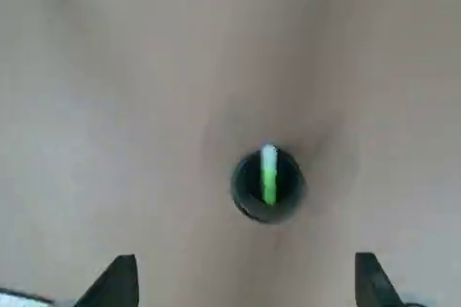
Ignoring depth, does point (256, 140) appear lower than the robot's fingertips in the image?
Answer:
Nope.
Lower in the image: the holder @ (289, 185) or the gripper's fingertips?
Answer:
The gripper's fingertips.
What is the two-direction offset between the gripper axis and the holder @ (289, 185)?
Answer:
Right 0.033 meters; down 0.064 meters.
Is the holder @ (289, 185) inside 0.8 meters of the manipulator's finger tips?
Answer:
Yep.
